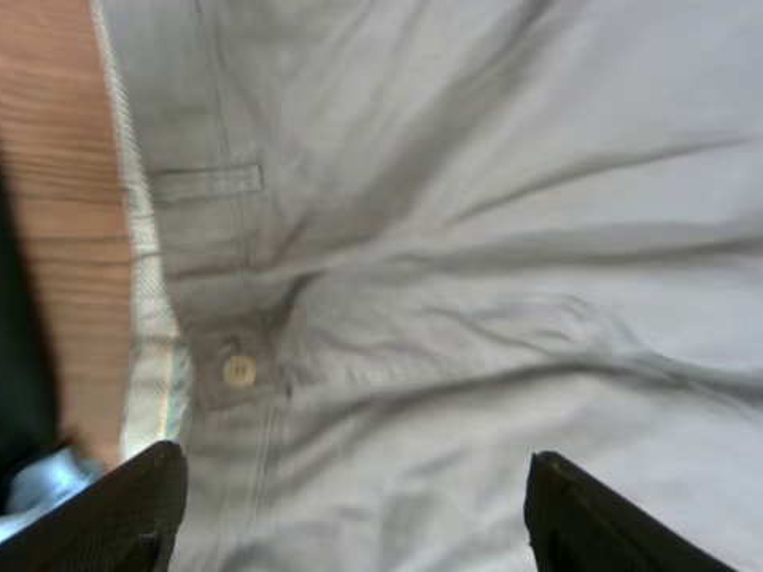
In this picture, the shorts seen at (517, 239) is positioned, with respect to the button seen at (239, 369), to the right.
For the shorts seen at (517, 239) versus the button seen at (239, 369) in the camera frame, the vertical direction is up.
